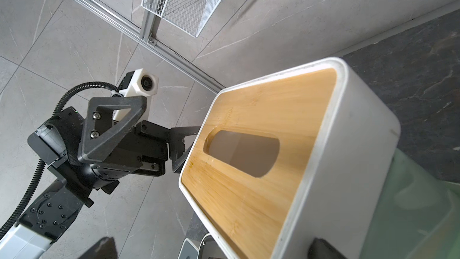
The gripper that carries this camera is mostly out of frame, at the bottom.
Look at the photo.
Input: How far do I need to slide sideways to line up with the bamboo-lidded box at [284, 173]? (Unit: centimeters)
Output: 3.6 centimeters to the right.
